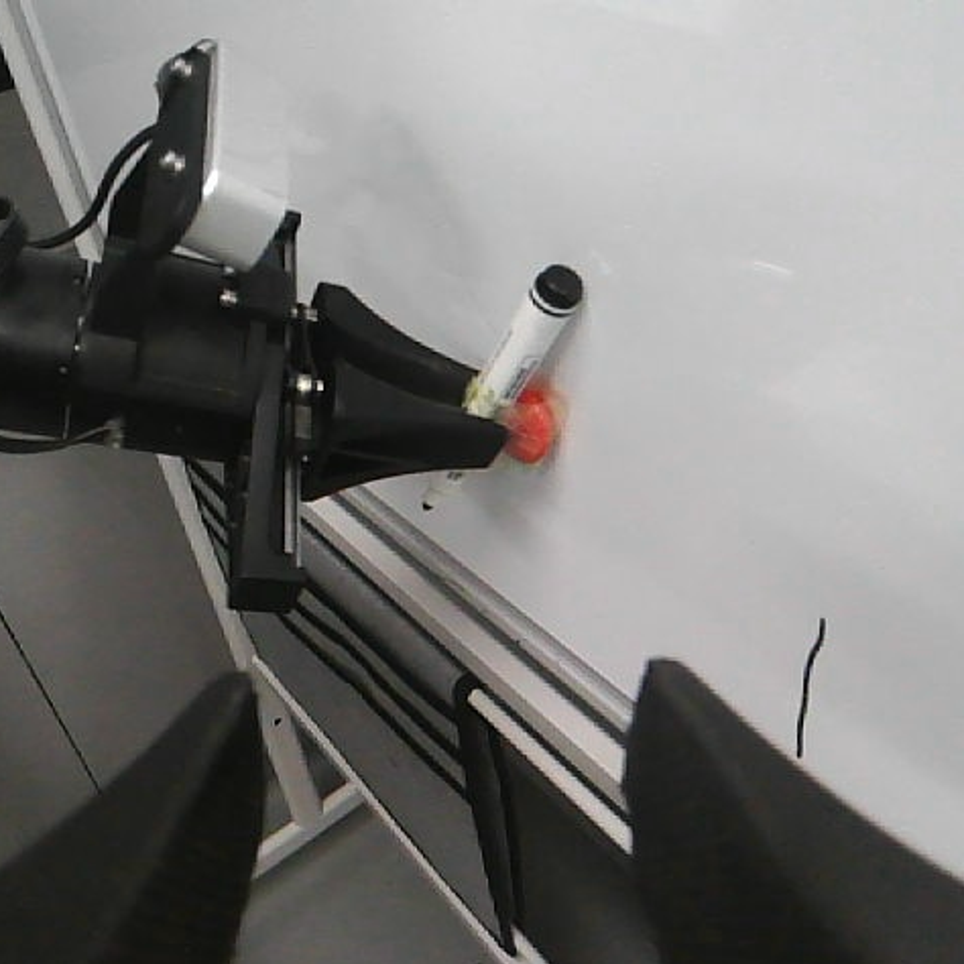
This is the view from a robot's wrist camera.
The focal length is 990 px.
jaw tips to the marker near (556, 293) forward along the approach axis - 20.4 cm
hand lateral shift for the marker near (556, 293) - 3.4 cm to the right
